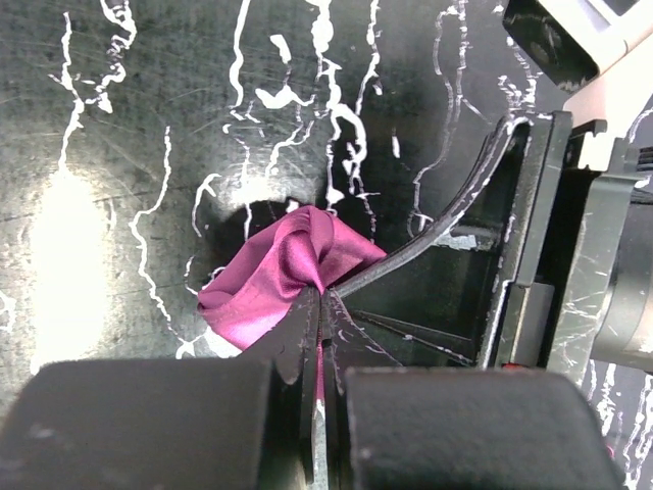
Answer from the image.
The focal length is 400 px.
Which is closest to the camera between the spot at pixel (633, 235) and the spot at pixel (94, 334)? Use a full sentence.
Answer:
Of the spot at pixel (633, 235) and the spot at pixel (94, 334), nearest the camera position is the spot at pixel (633, 235).
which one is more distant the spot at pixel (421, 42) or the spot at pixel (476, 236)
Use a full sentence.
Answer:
Depth comparison of the spot at pixel (421, 42) and the spot at pixel (476, 236): the farther is the spot at pixel (421, 42).
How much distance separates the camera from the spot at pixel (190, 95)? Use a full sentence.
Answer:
The range from the camera to the spot at pixel (190, 95) is 0.16 metres.
